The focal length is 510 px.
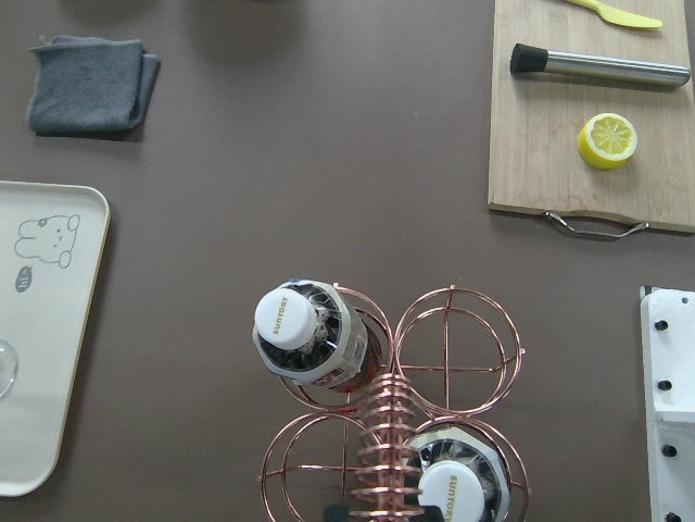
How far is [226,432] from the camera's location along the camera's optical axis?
1.603ft

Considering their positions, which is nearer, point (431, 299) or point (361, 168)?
point (431, 299)

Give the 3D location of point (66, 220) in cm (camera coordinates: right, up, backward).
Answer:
(-30.5, 4.7, -54.6)

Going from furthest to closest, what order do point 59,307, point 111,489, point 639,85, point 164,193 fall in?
1. point 639,85
2. point 164,193
3. point 59,307
4. point 111,489

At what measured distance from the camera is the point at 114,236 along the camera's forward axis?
0.543 m

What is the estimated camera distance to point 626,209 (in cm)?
55.0

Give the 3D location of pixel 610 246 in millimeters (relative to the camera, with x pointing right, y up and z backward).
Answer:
(288, 19, -553)

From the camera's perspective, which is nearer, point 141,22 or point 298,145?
point 298,145

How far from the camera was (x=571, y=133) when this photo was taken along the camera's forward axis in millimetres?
578

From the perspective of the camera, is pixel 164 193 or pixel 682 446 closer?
pixel 682 446

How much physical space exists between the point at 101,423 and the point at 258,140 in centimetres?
33.8

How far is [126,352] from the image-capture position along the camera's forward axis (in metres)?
0.508

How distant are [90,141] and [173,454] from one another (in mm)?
357

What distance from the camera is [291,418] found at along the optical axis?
49.4cm

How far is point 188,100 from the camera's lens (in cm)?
59.3

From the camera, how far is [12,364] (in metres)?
0.500

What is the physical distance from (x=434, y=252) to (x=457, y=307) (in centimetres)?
6.3

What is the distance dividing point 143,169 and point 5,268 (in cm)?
17.5

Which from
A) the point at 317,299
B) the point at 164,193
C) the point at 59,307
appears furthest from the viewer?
the point at 164,193

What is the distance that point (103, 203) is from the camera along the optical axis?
55.0cm

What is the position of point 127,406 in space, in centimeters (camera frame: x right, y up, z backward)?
(-21.5, -13.9, -49.3)

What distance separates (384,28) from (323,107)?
0.136 m

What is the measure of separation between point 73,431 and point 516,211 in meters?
0.504
